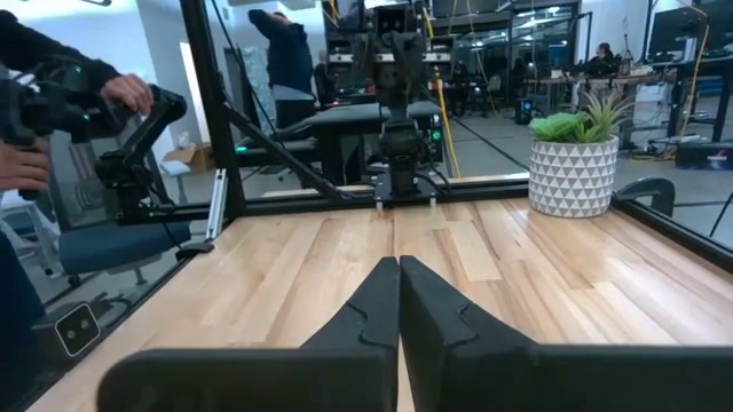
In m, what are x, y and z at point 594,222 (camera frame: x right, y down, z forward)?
(0.374, 0.022, 0.593)

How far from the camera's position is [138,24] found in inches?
186.60

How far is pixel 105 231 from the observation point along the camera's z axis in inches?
63.11

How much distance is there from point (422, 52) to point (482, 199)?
352mm

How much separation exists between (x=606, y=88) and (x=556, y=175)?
5460mm

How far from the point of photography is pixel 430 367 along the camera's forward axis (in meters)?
0.07

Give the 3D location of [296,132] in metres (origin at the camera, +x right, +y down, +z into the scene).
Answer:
(-0.248, -0.282, 1.363)

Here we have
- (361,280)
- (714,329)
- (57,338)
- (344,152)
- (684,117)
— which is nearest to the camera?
(714,329)

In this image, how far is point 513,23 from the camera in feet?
18.30

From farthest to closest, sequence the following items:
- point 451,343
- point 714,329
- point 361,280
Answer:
point 361,280 > point 714,329 > point 451,343

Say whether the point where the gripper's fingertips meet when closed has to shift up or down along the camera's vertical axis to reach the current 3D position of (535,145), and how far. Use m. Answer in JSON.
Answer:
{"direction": "up", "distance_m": 0.128}

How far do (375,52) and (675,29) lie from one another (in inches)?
192.14

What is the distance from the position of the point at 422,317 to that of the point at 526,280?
1.391 ft

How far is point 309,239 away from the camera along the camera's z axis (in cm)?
64.3

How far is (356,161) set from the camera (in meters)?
1.36

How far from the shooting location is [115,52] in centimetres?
463.8

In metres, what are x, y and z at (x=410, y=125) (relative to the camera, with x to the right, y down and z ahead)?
(0.091, -0.161, 0.714)

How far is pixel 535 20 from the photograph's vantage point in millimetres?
5423

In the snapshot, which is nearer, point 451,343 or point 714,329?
point 451,343

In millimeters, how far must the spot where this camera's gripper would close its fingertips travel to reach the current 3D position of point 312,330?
321

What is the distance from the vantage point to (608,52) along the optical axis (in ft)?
16.09

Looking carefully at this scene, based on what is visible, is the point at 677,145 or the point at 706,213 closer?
the point at 706,213

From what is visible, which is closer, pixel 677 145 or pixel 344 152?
pixel 344 152

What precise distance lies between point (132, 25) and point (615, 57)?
6322mm

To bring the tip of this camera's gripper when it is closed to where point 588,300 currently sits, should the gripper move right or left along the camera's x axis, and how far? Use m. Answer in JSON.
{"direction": "right", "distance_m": 0.235}

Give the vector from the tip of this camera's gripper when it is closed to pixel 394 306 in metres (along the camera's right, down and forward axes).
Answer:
(-0.004, 0.001, -0.036)

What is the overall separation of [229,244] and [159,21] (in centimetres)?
576.8
